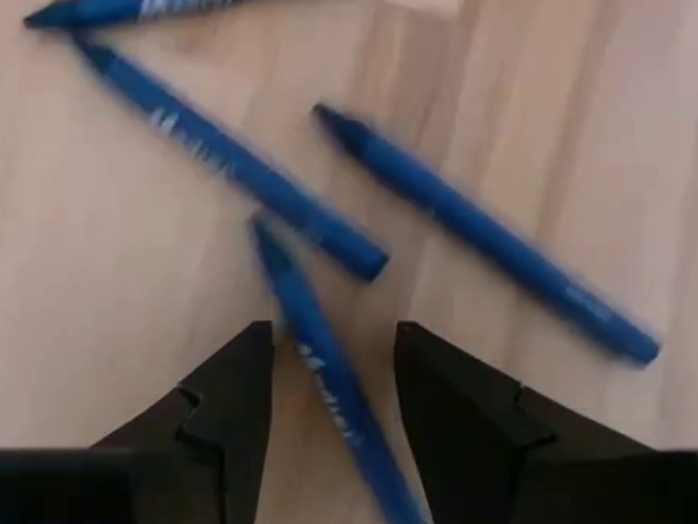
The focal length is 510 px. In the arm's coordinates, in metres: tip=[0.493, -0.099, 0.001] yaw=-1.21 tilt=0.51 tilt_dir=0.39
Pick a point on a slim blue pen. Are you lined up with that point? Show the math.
Slim blue pen: pixel (323, 355)
Going straight down, the gripper lands at: (339, 340)
Error right in the image ≈ -0.004 m
Error up in the image ≈ -0.003 m
Image right, in the arm's axes = (cos(yaw), sin(yaw)) = (cos(-1.21), sin(-1.21)) = (0.353, -0.936)
Image up, in the arm's axes = (-sin(yaw), cos(yaw)) = (0.936, 0.353)
Move = error right × image right + error up × image up = -0.004 × (0.353, -0.936) + (-0.003) × (0.936, 0.353) = (-0.004, 0.003) m
New position = tip + move = (0.493, -0.099) + (-0.004, 0.003) = (0.489, -0.096) m
Length of the move = √((-0.004)² + 0.003²) = 0.005 m
Lined up (within 0.02 m)? 0.005 < 0.02, so yes
